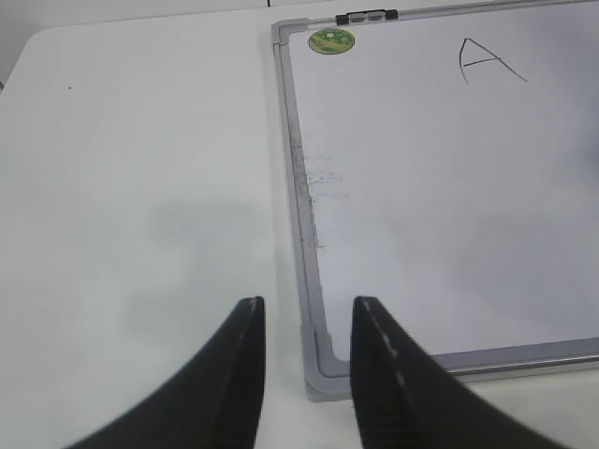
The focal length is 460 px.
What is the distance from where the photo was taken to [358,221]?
380 mm

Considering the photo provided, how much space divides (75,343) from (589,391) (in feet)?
1.144

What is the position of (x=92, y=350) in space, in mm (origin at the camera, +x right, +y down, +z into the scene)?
(-148, 101, 331)

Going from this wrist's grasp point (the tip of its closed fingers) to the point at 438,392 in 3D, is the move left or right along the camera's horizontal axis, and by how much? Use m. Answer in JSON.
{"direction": "right", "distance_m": 0.020}

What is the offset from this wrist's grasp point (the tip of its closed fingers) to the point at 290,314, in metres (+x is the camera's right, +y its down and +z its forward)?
(-0.009, 0.046, 0.219)

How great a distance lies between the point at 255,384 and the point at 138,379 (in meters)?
0.249

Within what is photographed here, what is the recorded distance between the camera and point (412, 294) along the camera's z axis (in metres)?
0.336

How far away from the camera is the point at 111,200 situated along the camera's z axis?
1.372 ft

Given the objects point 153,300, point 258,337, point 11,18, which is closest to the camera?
point 258,337

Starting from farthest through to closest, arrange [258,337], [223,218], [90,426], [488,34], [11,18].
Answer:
[11,18] > [488,34] > [223,218] > [90,426] > [258,337]

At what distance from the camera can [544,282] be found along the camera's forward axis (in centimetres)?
33.5

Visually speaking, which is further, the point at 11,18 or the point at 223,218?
the point at 11,18

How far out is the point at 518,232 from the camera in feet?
1.193

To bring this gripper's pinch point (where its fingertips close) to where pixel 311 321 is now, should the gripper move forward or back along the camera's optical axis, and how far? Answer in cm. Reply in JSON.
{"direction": "forward", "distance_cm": 20.7}

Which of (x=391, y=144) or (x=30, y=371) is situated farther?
(x=391, y=144)

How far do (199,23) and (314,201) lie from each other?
0.336 m

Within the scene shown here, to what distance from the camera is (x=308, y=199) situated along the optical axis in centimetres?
39.7

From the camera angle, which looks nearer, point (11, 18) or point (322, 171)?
point (322, 171)

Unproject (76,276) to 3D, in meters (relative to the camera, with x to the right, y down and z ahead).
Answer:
(-0.178, 0.054, 0.370)

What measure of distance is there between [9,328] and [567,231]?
43.0 centimetres

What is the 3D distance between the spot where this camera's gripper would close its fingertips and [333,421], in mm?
201

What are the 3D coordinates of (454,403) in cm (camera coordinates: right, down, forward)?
(2.4, 3.0, 7.2)

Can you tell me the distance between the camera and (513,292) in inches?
13.06

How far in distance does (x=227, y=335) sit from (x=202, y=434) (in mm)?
32

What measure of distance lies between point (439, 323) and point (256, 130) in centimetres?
25.6

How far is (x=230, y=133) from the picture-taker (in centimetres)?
46.4

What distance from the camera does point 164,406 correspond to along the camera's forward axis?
7.1cm
